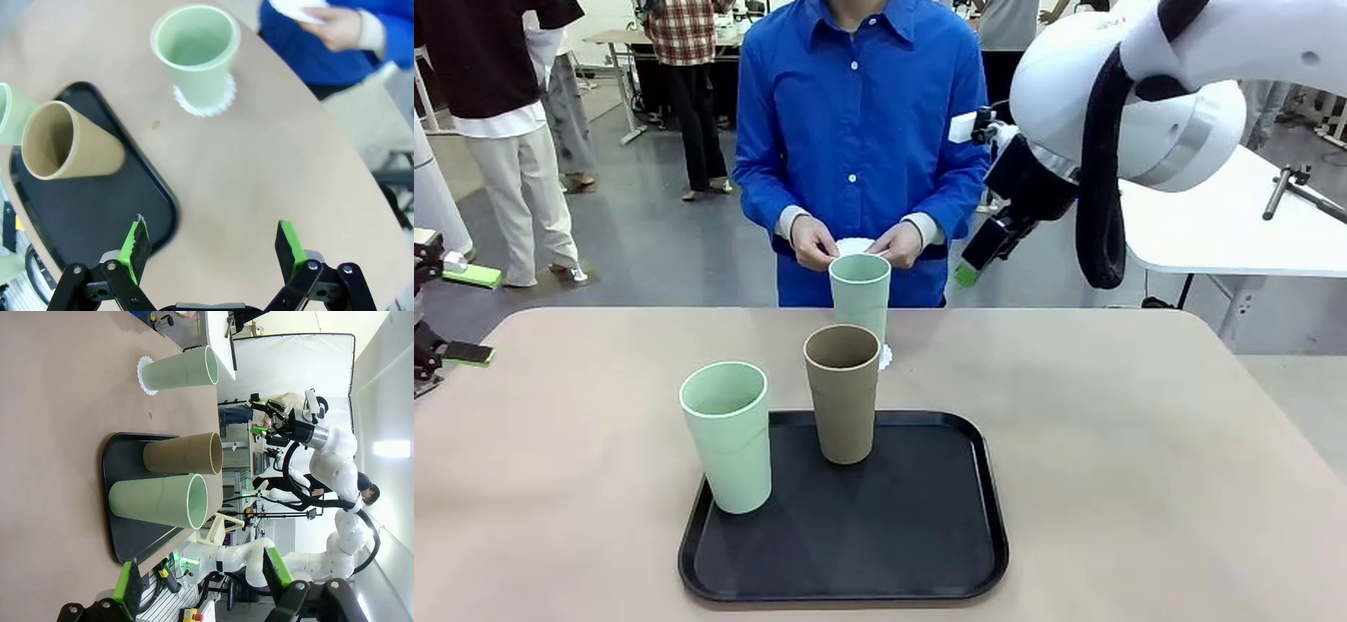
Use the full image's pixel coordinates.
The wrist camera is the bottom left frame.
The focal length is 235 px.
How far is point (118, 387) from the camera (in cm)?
40.7
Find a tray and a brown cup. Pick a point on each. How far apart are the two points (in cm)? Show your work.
Tray: pixel (113, 479), depth ≈ 39.4 cm
Brown cup: pixel (185, 453), depth ≈ 43.1 cm
Offset across the image ≈ 13.4 cm
Depth offset = 43.1 - 39.4 = 3.7 cm
Straight-line distance = sqrt(offset across the image^2 + depth offset^2) = sqrt(13.4^2 + 3.7^2) = 13.9 cm
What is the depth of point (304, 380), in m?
2.778
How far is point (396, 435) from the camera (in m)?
2.328
